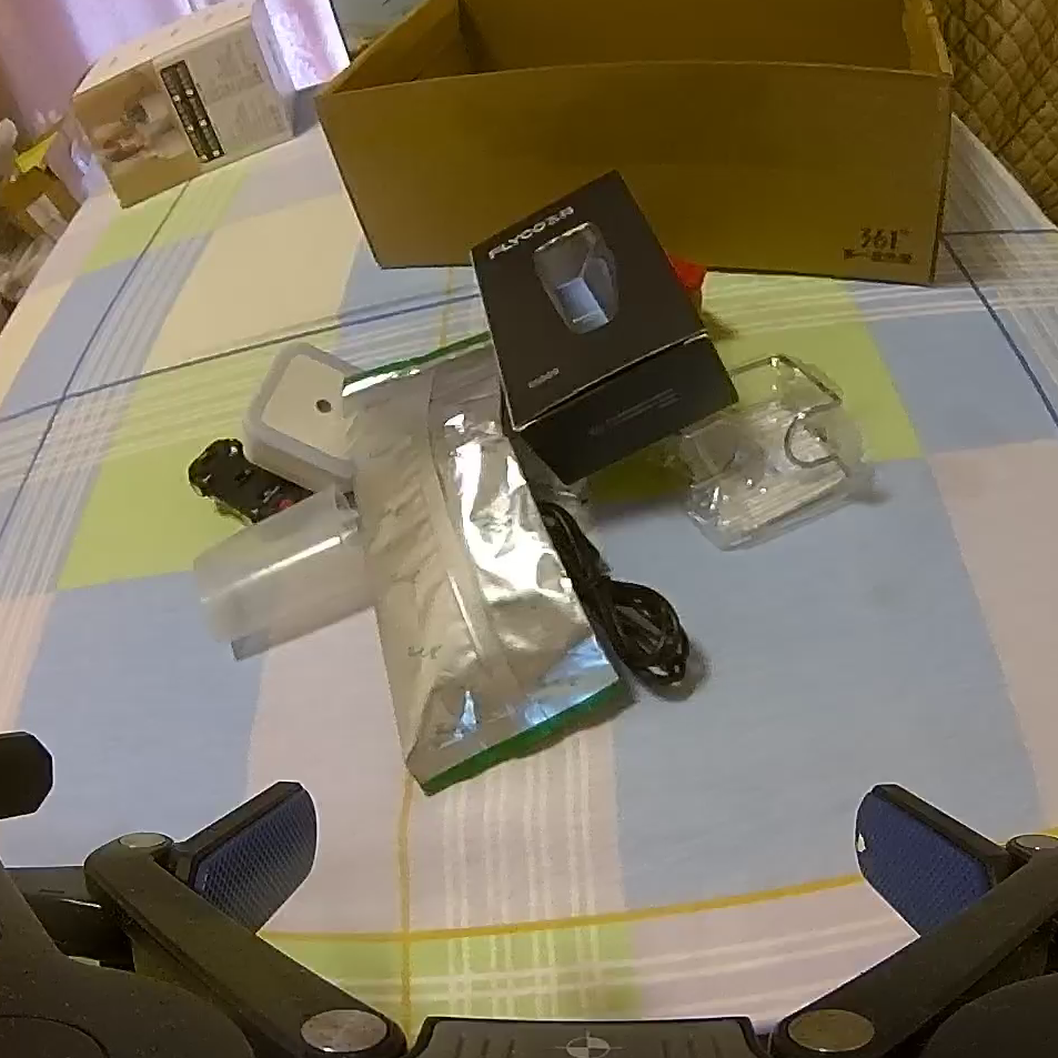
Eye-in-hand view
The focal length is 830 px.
### In screen terms, is the black FLYCO box @ [610, 363] up or down from the cardboard box @ [769, 108]?
down

### To get to the cardboard box @ [769, 108], must the black FLYCO box @ [610, 363] move right or left in the picture?
right

### From this view, does the black FLYCO box @ [610, 363] appear wider than 20 centimetres? Return a boolean.
false

